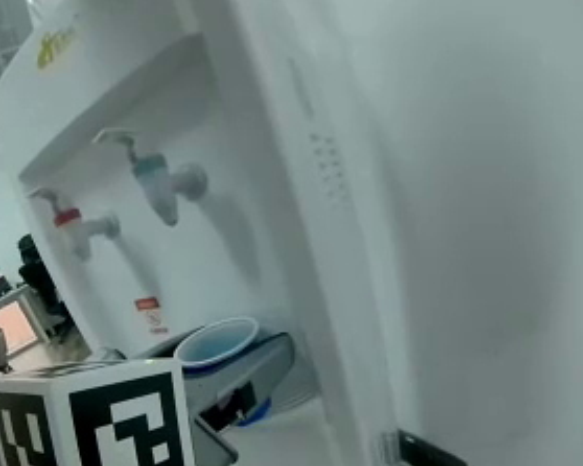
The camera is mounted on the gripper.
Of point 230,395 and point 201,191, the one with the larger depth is point 201,191.
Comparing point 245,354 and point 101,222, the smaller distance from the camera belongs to point 245,354.
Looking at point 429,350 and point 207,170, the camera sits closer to point 207,170.
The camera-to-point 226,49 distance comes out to 20.0 centimeters.
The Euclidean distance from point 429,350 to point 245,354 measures 37.2 centimeters.
